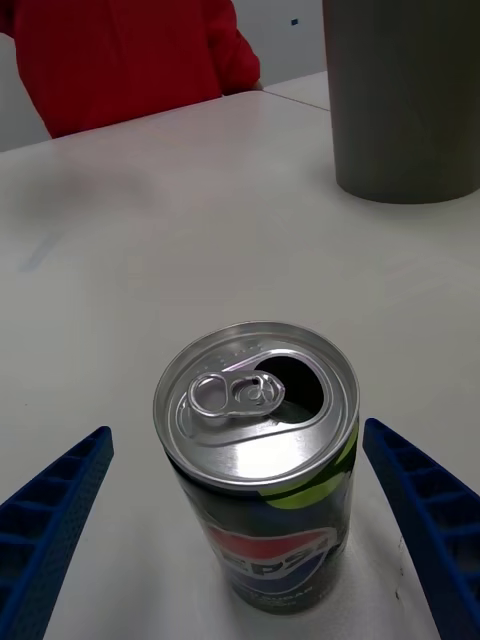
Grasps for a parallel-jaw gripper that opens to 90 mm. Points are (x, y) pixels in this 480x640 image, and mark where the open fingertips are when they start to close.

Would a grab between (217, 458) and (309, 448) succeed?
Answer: No

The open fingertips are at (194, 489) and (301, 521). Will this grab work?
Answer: No

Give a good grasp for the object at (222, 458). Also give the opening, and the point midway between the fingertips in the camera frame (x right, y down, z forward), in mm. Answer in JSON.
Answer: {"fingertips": [[141, 472], [385, 433]], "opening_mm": 74, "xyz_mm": [8, 39, 118]}

